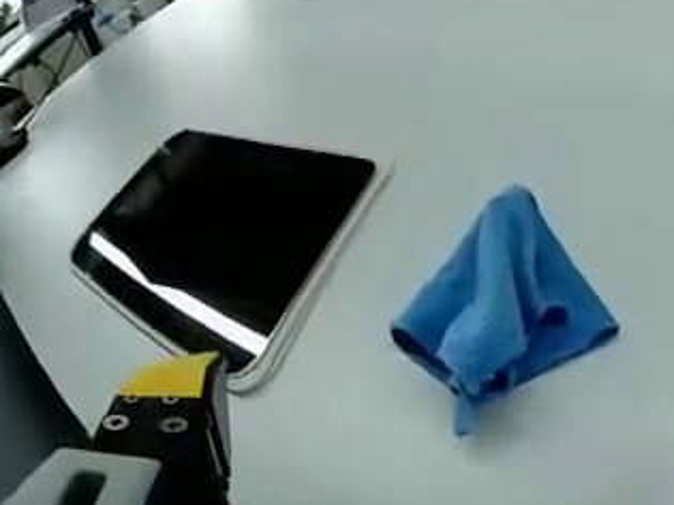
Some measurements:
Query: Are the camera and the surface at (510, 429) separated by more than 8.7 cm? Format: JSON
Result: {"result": true}
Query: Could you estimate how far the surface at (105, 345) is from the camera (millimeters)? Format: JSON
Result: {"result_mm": 252}
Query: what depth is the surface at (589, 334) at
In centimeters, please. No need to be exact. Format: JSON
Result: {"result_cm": 16}
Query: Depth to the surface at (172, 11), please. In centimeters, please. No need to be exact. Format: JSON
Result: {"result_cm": 83}
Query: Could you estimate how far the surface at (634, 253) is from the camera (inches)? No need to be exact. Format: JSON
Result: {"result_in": 7}
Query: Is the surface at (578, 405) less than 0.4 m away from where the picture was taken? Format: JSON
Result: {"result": true}
